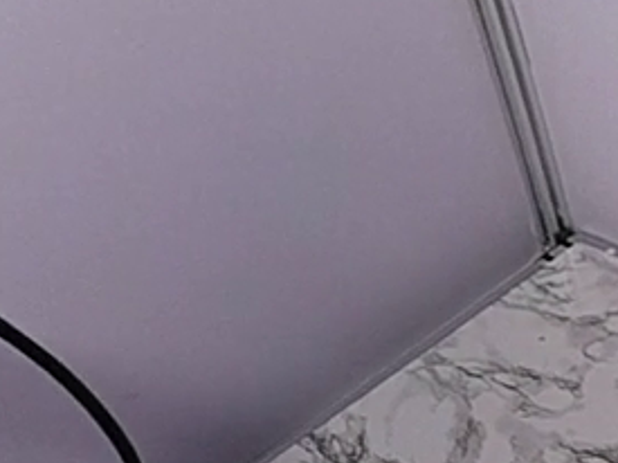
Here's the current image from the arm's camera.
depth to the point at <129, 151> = 26 inches.
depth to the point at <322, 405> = 31 inches.
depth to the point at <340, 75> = 28 inches.
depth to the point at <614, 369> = 24 inches.
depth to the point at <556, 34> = 28 inches.
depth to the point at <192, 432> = 29 inches.
